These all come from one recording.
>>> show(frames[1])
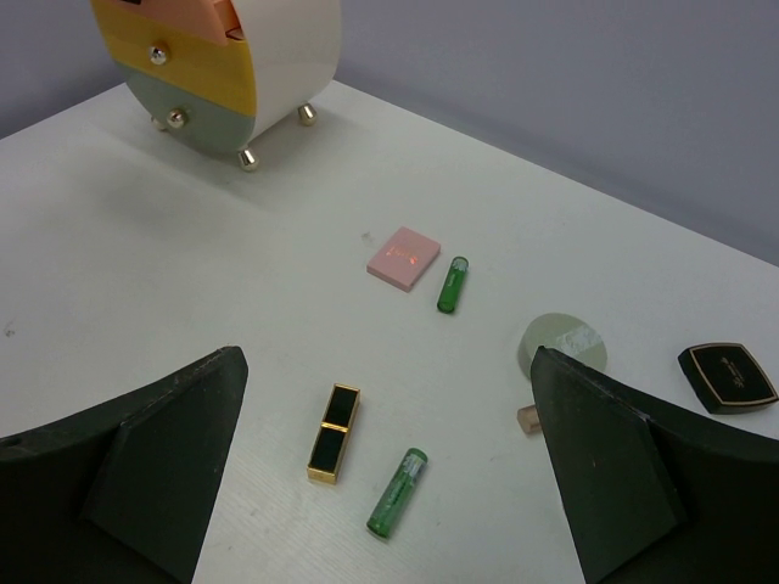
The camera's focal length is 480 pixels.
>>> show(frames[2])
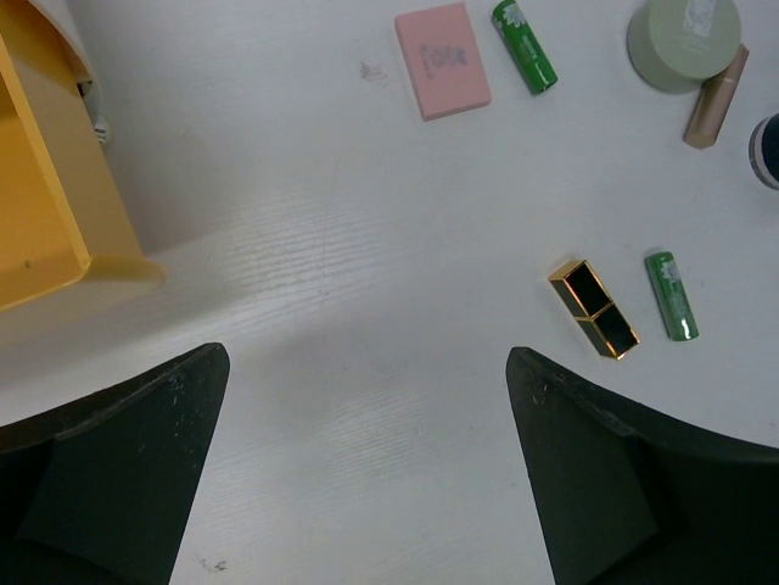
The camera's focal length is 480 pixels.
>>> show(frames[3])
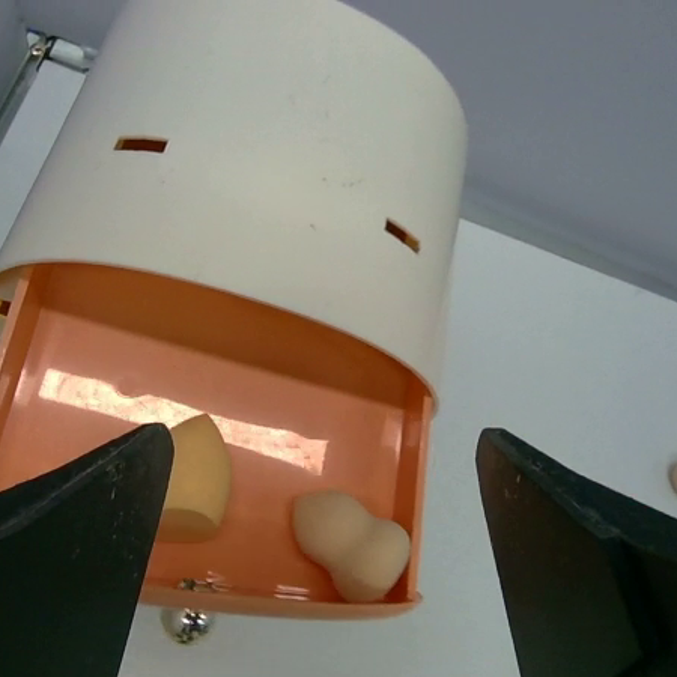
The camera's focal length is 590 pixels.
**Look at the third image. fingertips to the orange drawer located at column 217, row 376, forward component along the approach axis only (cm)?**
Around 9.2 centimetres forward.

